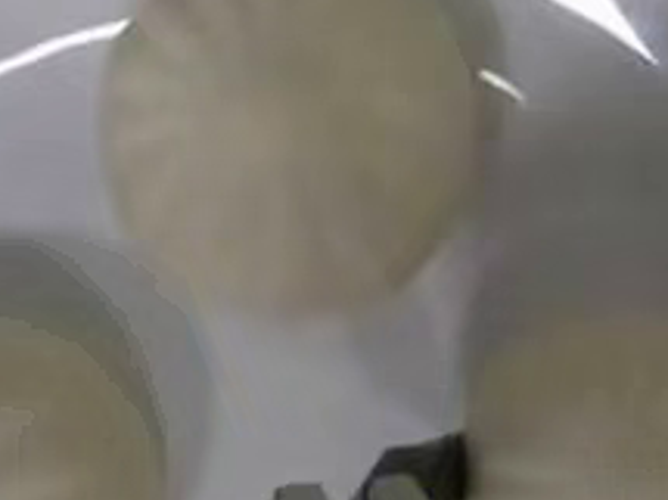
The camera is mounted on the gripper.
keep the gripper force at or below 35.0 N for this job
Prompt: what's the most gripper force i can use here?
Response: you can use up to 35.0 N.

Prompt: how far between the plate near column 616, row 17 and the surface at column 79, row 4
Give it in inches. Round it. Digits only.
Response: 5

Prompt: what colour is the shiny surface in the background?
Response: light grey

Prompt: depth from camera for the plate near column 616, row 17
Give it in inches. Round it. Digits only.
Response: 9

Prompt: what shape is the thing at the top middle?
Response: round, like a disc

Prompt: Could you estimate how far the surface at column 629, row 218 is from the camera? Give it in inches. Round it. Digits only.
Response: 10

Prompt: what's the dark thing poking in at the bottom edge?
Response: probably part of the gripper

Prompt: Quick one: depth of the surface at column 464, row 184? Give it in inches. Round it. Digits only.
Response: 9

